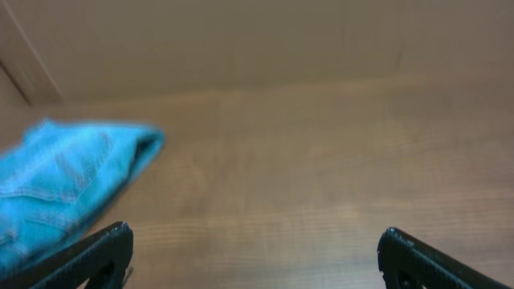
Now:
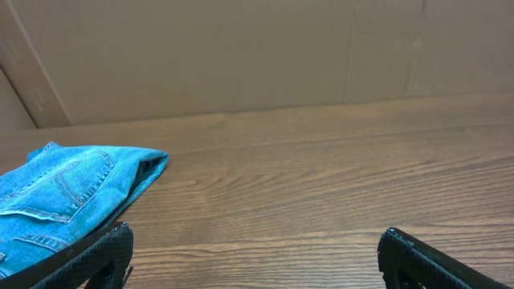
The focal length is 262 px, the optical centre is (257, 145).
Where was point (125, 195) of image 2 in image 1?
[126, 175]
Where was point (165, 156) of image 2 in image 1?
[161, 137]
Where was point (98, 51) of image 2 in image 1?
[86, 26]
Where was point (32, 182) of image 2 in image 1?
[34, 165]
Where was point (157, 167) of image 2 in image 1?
[155, 147]
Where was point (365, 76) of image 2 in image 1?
[361, 50]
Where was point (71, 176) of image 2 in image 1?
[72, 158]
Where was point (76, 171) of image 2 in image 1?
[77, 153]
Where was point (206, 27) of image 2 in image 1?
out of view
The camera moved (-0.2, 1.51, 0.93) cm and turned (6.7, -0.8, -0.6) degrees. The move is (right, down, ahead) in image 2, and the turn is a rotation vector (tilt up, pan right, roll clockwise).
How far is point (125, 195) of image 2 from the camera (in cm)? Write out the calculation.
Same point in image 1: (126, 175)
Lens distortion: small
Corrected for the turn = (126, 175) rotated by (-6.7, 0.8, 0.6) degrees = (127, 205)
Shift in y = 205 - 195 = 10 px
Pixels from centre = 205 - 145 = 60 px
Depth = (focal length * move down - pixels from centre * move ahead) / shift = (262 * 1.51 - 60 * 0.93) / 10 = (395.62 - 55.8) / 10 = 339.82 / 10 = 34.0 cm
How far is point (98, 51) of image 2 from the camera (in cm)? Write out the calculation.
Same point in image 1: (86, 26)
Lens distortion: small
Corrected for the turn = (86, 26) rotated by (-6.7, 0.8, 0.6) degrees = (100, 60)
Shift in y = 60 - 51 = 9 px, too small to triangulate
Depth ~ 54.2 cm
